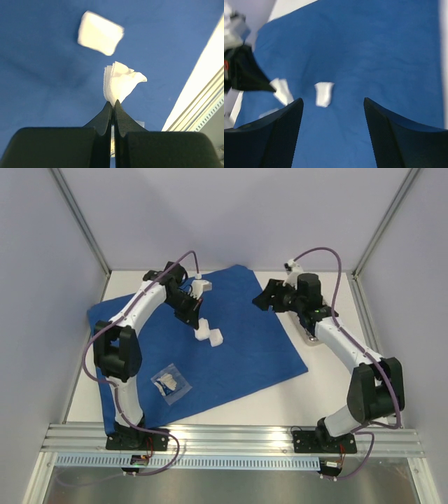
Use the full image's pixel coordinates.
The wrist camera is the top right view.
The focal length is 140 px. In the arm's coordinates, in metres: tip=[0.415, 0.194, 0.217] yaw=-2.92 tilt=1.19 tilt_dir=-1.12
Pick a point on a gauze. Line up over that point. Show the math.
Gauze: at (324, 94)
Going straight down, the gripper lands at: (377, 111)
Error right in the image: about -0.139 m
Error up in the image: about 0.052 m
Image right, in the arm's axes = (cos(yaw), sin(yaw)) = (cos(-2.92), sin(-2.92)) = (-0.976, -0.220)
Image up, in the arm's axes = (-sin(yaw), cos(yaw)) = (0.220, -0.976)
Move = error right * image right + error up * image up = -0.139 * (-0.976, -0.220) + 0.052 * (0.220, -0.976) = (0.147, -0.020) m
Target = tip + move = (0.415, 0.194) + (0.147, -0.020) = (0.562, 0.174) m
Distance to move = sqrt(0.147^2 + (-0.020)^2) = 0.148 m
Lined up before moving (within 0.02 m)? 0.148 >= 0.02, so no
